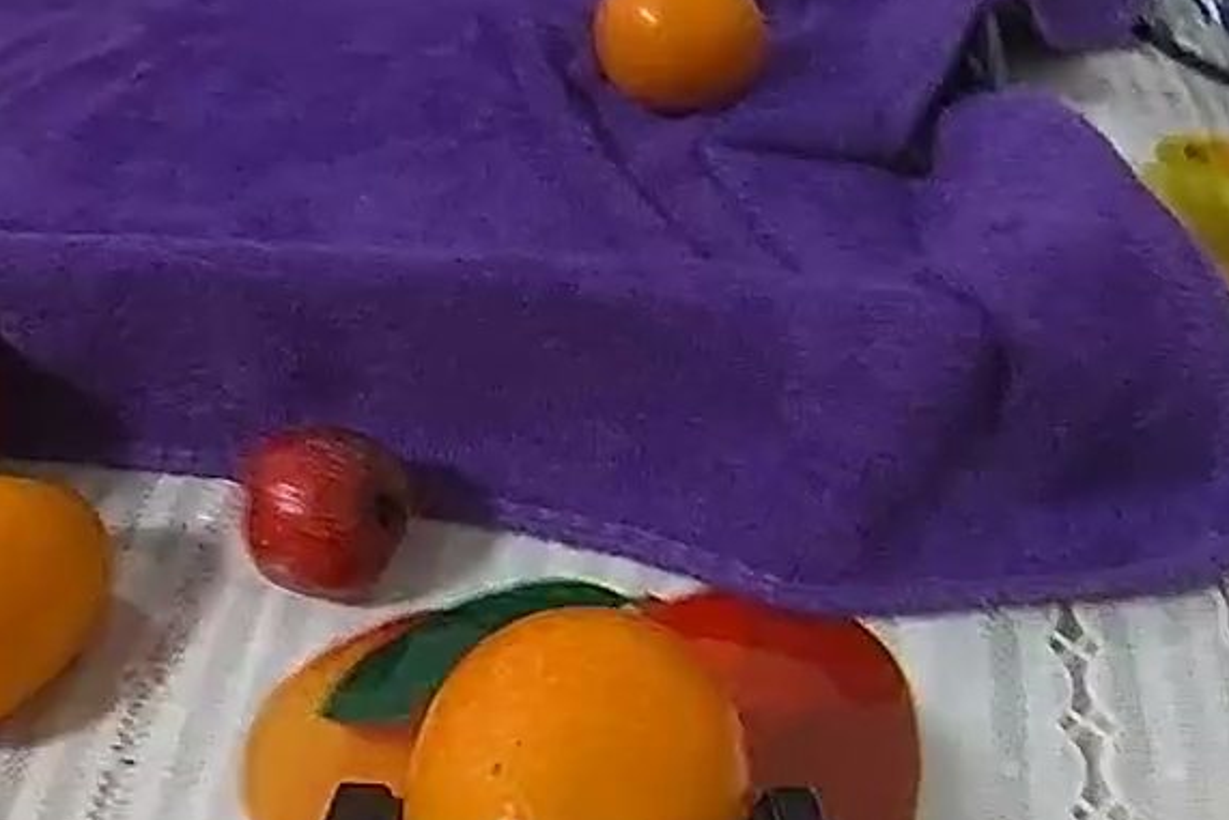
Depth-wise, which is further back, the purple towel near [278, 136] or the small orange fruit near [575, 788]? The purple towel.
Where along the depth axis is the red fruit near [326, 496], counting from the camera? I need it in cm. 17.0 centimetres.
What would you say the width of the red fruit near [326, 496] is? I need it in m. 0.022 metres.
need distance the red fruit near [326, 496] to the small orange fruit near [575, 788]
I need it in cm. 7.7 centimetres.
